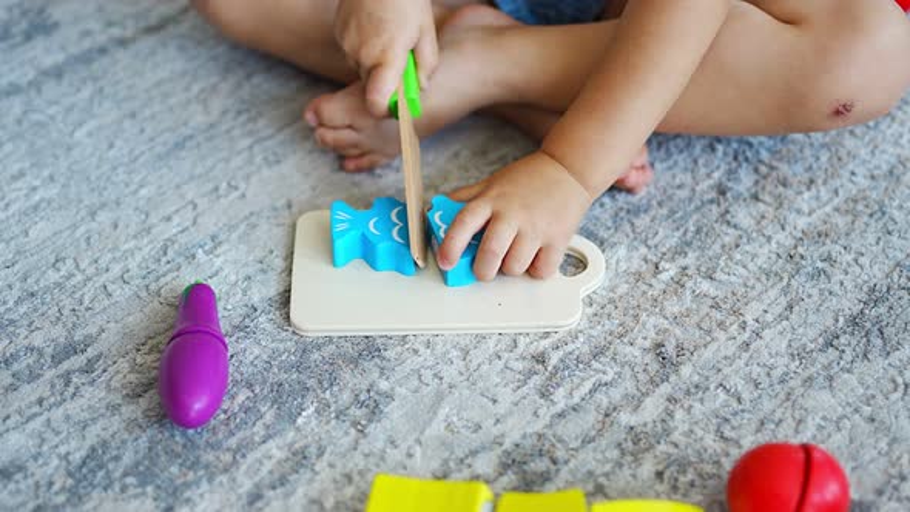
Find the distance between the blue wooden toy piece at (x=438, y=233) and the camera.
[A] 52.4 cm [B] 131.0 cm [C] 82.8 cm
[C] 82.8 cm
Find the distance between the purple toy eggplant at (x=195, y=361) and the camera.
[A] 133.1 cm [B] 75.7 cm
[B] 75.7 cm
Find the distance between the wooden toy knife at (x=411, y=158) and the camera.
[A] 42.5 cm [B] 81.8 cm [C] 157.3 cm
[B] 81.8 cm
